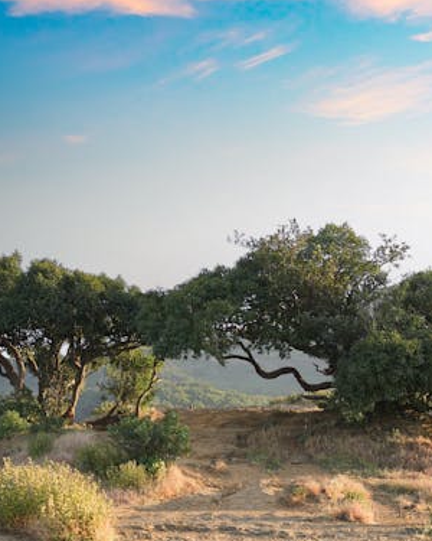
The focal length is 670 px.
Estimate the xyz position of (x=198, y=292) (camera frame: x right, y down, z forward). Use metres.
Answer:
(-0.75, 0.91, 28.37)

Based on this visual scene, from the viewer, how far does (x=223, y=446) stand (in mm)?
26774

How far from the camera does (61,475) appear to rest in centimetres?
1295

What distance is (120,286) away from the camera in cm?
3244

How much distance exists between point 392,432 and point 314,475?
19.3ft

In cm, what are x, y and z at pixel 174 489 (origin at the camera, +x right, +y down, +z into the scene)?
(-108, 581, 1833)

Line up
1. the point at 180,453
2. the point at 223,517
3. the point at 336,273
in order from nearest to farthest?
the point at 223,517 → the point at 180,453 → the point at 336,273

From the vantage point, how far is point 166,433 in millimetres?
20266

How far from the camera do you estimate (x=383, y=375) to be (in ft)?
79.3

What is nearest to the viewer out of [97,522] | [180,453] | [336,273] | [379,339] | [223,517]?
[97,522]

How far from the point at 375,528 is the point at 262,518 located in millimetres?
2465

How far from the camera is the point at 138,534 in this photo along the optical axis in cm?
1315

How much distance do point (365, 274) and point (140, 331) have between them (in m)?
10.1

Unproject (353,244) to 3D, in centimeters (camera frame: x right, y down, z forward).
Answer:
(615, -115, 2963)

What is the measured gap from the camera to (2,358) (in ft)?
110

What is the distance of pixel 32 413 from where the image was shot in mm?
28426

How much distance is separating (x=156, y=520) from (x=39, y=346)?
60.8 feet

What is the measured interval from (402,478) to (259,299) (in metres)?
10.5

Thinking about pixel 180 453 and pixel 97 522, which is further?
pixel 180 453

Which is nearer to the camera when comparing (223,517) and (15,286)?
(223,517)

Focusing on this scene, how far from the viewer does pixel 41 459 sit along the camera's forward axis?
842 inches

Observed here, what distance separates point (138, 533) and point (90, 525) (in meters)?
1.59
